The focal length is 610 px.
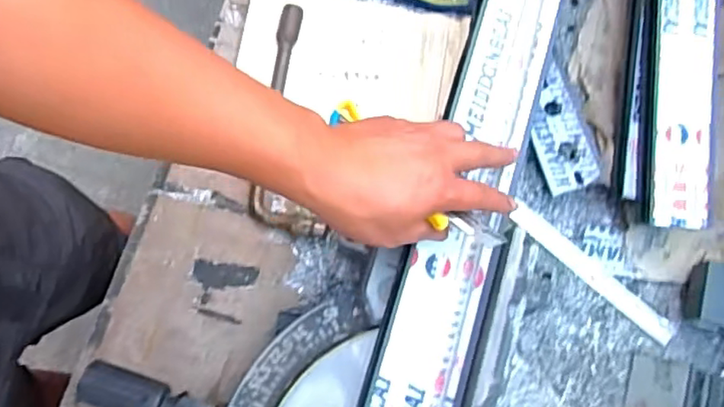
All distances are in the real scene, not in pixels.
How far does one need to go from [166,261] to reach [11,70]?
1.140ft

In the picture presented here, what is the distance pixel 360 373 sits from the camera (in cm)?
53.2

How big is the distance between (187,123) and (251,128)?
40 mm

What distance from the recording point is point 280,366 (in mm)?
556

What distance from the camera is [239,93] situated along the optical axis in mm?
376

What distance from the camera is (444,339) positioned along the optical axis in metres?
0.51

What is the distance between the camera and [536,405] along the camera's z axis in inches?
20.86

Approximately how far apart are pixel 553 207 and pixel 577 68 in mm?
173

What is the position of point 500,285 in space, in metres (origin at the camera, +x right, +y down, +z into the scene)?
(0.112, 0.066, 0.493)

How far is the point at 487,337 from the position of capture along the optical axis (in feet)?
1.58

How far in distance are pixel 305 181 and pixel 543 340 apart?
0.35 metres

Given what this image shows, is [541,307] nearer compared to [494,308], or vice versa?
[494,308]

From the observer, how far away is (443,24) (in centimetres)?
68.7

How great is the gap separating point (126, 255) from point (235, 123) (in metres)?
0.32

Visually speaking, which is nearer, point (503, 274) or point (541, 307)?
point (503, 274)

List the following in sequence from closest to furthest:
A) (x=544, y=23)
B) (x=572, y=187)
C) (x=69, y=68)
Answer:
(x=69, y=68)
(x=544, y=23)
(x=572, y=187)

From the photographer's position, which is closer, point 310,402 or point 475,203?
point 475,203

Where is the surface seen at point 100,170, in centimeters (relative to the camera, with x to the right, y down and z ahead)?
(-60.0, -7.6, 140.1)

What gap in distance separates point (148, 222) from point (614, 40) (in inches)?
22.42

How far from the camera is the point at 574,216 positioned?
0.66 m

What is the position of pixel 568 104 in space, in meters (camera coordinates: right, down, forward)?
(0.227, -0.108, 0.669)

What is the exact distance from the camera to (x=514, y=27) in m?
0.58

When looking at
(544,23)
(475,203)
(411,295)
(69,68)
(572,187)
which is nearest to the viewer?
(69,68)
